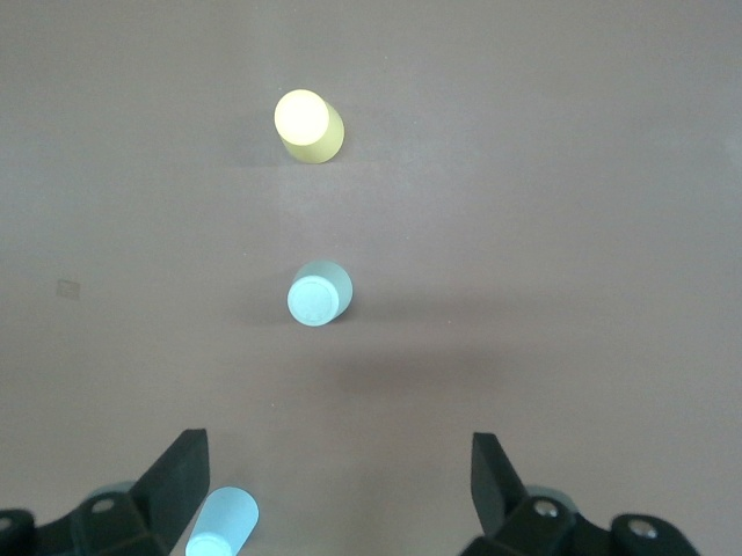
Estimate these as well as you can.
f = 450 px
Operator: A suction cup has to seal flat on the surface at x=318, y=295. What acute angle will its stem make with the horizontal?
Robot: ~86°
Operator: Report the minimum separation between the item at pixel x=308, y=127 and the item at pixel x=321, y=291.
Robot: ~114 mm
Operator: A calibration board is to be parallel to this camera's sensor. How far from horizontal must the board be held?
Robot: ~7°
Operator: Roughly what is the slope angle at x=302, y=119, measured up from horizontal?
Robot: ~6°
